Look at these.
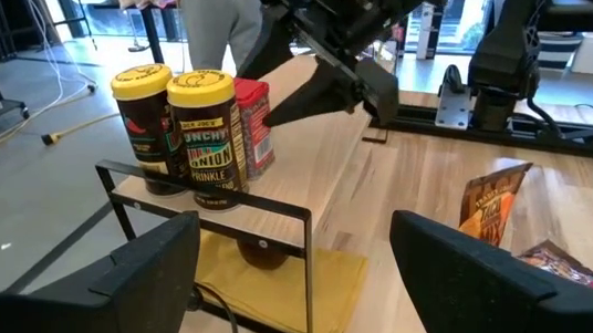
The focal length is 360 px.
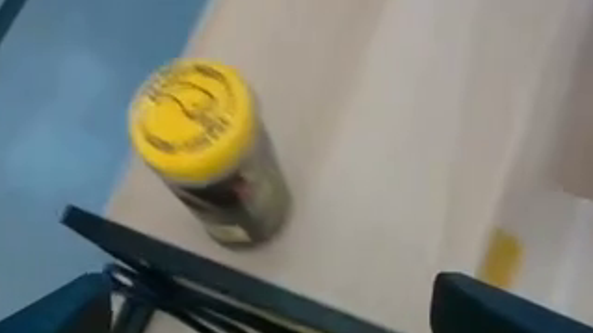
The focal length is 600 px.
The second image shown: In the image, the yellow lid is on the left.
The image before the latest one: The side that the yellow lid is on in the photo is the left.
